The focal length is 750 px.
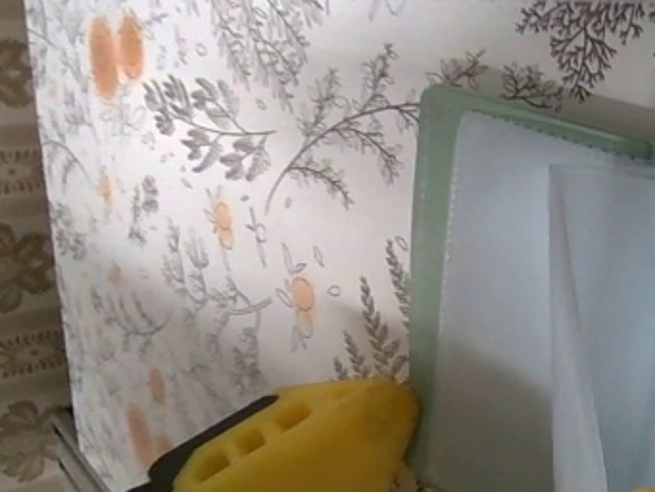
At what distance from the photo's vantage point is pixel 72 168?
45.2 cm

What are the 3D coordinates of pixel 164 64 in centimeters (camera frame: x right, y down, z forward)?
(-6.6, -7.4, 31.0)

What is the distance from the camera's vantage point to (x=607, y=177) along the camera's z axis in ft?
0.45

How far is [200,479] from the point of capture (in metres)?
0.18

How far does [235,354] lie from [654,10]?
0.21 m

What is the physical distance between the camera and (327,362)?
0.783 feet

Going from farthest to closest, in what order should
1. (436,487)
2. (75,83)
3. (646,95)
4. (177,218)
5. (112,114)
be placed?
(75,83) > (112,114) > (177,218) > (436,487) > (646,95)

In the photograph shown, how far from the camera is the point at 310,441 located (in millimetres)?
186

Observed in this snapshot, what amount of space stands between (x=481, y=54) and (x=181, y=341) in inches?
8.84

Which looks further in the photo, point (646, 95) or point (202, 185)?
point (202, 185)

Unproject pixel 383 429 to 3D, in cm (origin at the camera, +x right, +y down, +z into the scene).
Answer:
(1.5, 4.8, 19.4)

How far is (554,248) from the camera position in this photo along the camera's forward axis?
14.6cm

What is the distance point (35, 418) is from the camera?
24.16 inches

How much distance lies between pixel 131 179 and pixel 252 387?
13.3 cm

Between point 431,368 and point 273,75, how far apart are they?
0.10 meters

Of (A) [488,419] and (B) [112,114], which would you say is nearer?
(A) [488,419]

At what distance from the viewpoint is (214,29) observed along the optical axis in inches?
10.55

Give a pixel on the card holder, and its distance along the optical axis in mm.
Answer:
(496, 283), 169 mm
